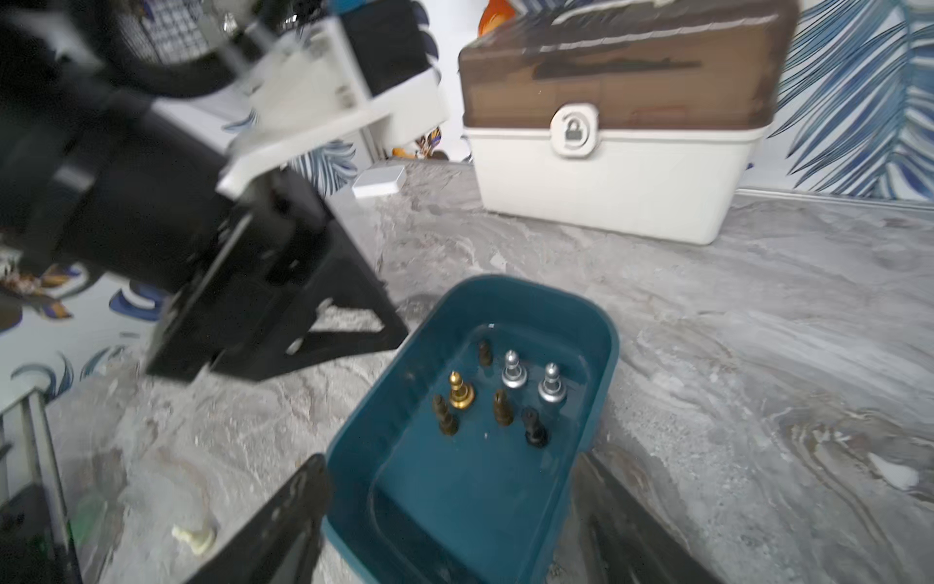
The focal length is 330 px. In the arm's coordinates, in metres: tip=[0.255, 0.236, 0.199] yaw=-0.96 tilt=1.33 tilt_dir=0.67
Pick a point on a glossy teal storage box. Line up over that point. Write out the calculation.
Glossy teal storage box: pixel (449, 507)
Spot straight below the gripper: below the image
Error right in the image ≈ -0.043 m
Error up in the image ≈ 0.050 m
Image right, in the arm's axes = (cos(yaw), sin(yaw)) = (cos(-0.96), sin(-0.96)) = (0.574, -0.819)
Image up, in the arm's axes = (-sin(yaw), cos(yaw)) = (0.819, 0.574)
Move = error right · image right + error up · image up = -0.043 · (0.574, -0.819) + 0.050 · (0.819, 0.574) = (0.016, 0.064) m
Target = tip + move = (0.255, 0.236) + (0.016, 0.064) = (0.271, 0.300) m
Length of the move = √(0.016² + 0.064²) = 0.066 m
Already lined up (within 0.02 m)? 0.066 ≥ 0.02, so no
